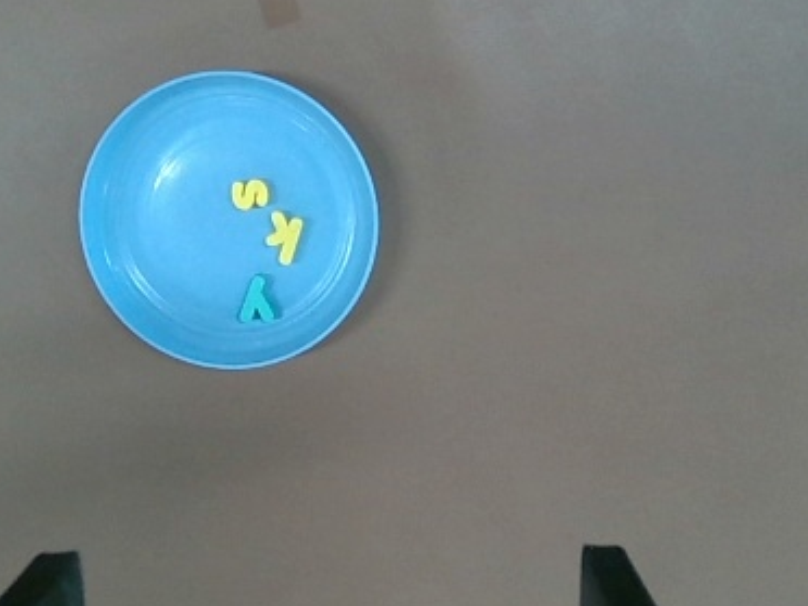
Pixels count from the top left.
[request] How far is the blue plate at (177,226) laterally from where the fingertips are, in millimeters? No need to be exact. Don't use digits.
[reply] Left one hundred thirty-five millimetres
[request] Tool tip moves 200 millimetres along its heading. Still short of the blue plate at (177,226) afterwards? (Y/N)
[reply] Y
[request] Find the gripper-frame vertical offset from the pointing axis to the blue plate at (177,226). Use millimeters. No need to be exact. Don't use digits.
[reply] Up thirty-nine millimetres
